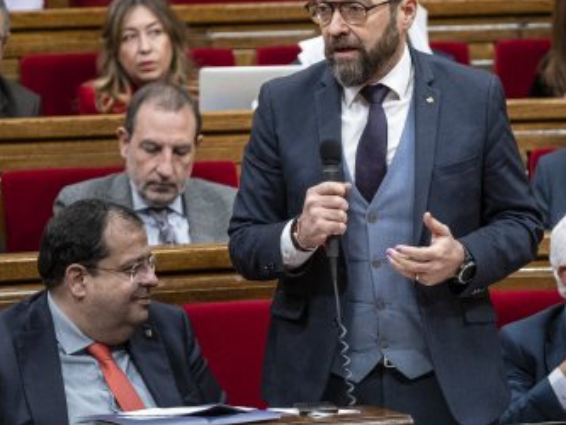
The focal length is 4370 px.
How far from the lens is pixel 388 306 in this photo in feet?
18.5

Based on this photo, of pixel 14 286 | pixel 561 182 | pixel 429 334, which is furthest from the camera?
pixel 561 182

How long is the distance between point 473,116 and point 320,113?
0.20m

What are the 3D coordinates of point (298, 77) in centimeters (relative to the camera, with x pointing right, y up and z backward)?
(2, 18, -582)

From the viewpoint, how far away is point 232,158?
872 centimetres

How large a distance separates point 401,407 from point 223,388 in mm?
1208

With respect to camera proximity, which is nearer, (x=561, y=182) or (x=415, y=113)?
(x=415, y=113)

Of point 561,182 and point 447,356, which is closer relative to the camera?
point 447,356

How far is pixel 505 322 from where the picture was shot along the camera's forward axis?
6978 mm

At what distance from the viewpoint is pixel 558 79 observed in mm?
9954

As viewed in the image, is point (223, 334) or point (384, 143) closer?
point (384, 143)

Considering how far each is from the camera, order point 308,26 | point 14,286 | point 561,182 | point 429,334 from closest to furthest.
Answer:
point 429,334 < point 14,286 < point 561,182 < point 308,26

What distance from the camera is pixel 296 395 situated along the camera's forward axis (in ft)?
18.7

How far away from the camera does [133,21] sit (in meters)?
9.65

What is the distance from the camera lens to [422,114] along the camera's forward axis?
5.71 m

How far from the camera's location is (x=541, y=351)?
6.49 m

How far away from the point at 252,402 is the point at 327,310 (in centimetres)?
123

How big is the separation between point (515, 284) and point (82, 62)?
3510mm

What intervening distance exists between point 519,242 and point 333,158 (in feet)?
1.02

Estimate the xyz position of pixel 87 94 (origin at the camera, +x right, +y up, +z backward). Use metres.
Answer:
(-0.43, 0.26, -9.68)

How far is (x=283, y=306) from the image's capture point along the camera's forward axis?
573 centimetres

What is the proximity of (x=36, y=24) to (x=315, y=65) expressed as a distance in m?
4.82

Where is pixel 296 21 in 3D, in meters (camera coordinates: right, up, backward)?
(0.03, 0.49, -11.13)
